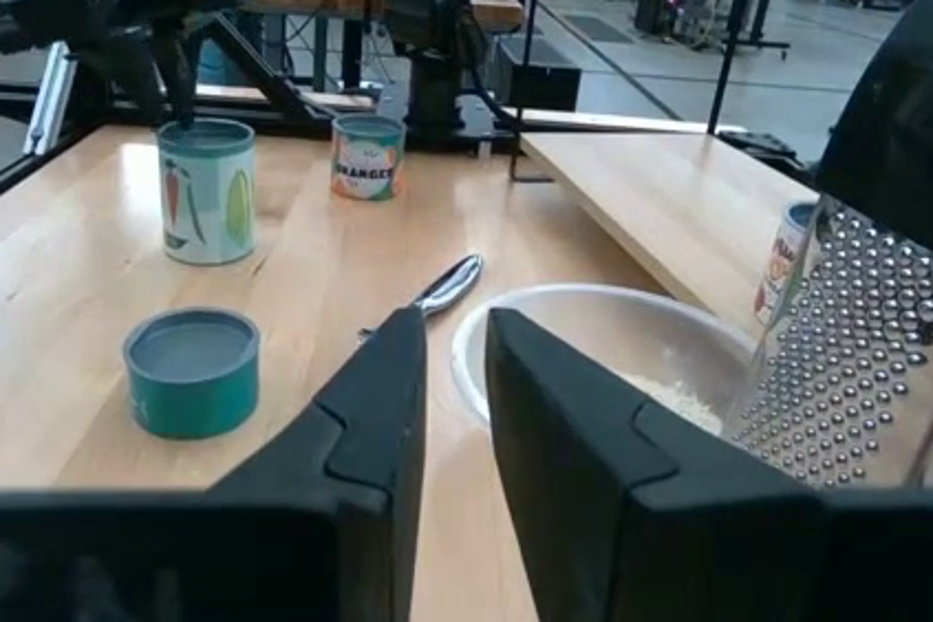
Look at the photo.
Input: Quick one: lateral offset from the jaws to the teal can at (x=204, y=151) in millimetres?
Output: Left by 132 millimeters
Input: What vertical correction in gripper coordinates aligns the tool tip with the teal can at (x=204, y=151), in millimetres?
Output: Down by 59 millimeters
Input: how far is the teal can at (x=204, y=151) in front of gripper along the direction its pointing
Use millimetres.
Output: 348 millimeters
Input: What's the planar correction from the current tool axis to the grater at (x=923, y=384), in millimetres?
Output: Right by 117 millimeters, down by 40 millimeters
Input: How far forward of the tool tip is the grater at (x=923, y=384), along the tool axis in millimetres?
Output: 51 millimeters
